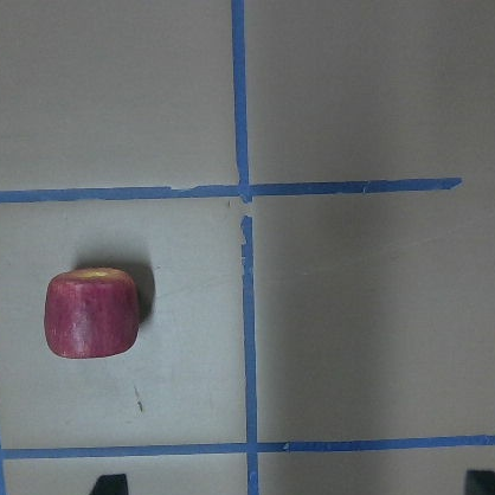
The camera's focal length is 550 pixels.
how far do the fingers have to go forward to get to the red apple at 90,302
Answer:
Estimated 269 millimeters.
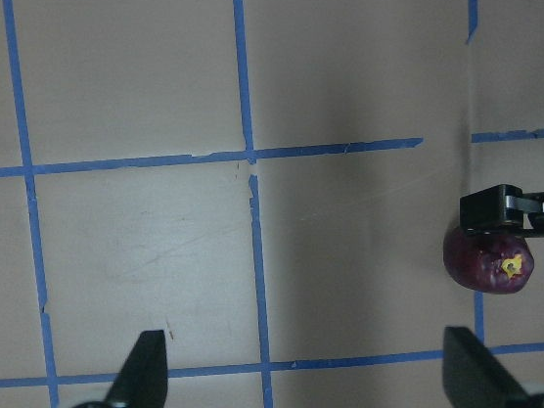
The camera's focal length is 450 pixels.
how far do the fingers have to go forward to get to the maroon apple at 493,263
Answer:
Estimated 262 millimeters.
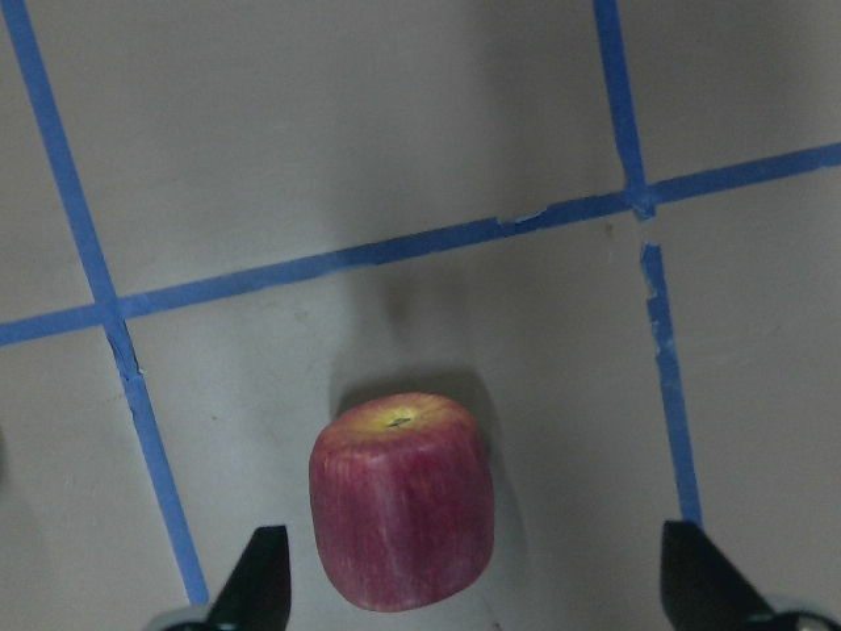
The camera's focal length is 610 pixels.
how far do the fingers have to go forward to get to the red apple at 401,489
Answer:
Estimated 51 millimeters.
